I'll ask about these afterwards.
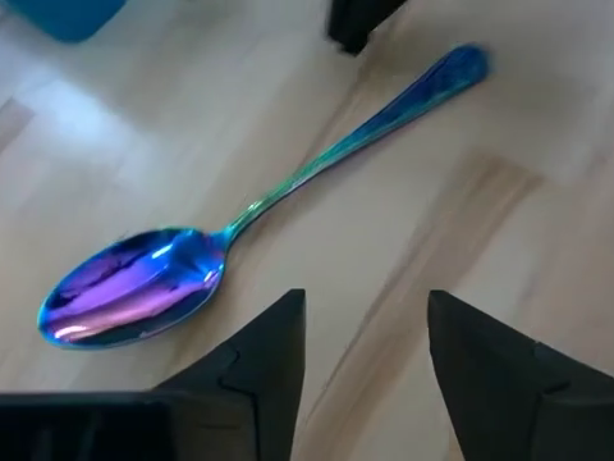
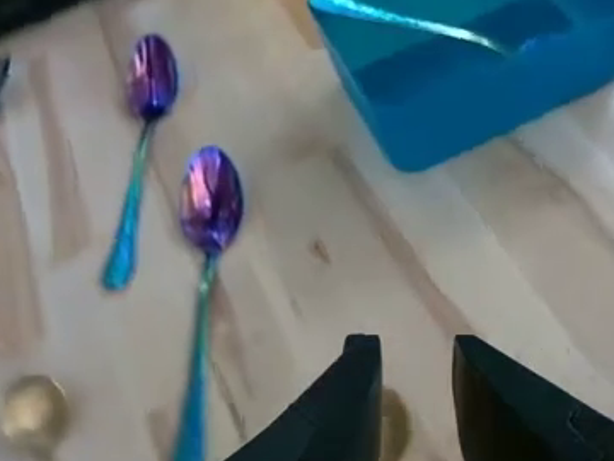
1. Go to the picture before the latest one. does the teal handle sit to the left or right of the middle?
right
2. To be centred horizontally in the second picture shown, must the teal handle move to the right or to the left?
right
